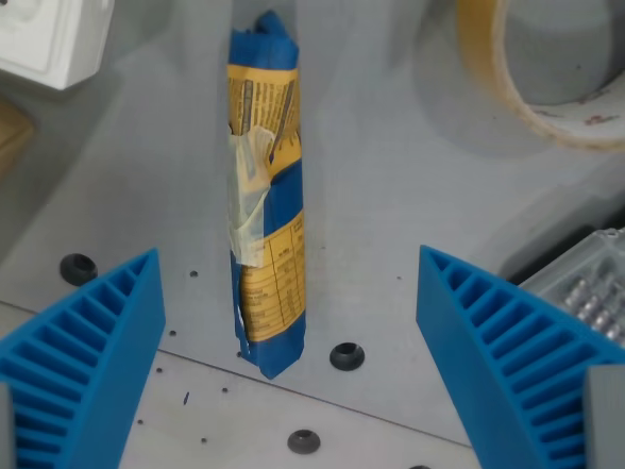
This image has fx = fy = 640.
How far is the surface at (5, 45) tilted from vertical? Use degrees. 78
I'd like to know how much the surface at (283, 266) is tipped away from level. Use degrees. 49
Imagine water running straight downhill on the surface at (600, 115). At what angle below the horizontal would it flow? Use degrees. 90
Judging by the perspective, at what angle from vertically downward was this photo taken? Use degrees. 24
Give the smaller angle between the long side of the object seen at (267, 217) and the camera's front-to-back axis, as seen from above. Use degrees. 5
